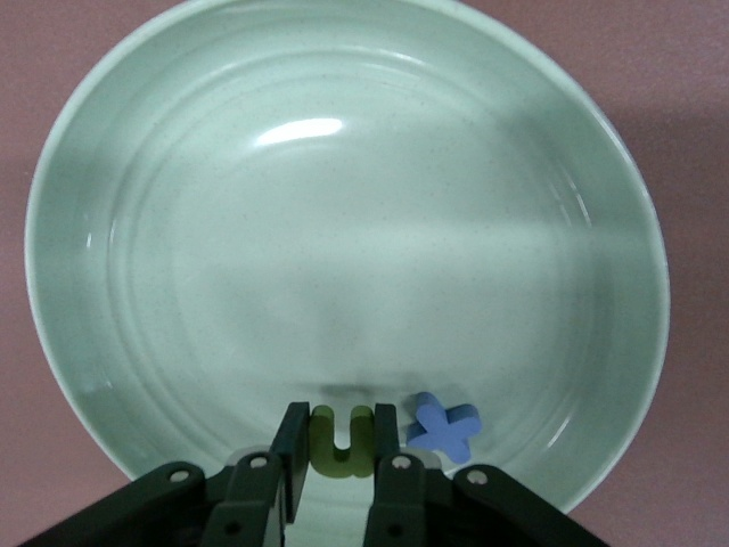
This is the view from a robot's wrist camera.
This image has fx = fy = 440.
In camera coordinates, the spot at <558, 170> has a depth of 0.126 meters.
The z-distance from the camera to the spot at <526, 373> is 0.156 meters.
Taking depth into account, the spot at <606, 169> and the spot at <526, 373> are 0.076 meters apart.
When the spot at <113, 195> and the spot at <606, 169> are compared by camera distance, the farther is the spot at <113, 195>.
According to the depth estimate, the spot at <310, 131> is 0.139 meters from the camera.
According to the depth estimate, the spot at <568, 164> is 0.121 meters from the camera.
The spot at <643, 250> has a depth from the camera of 0.116 meters.
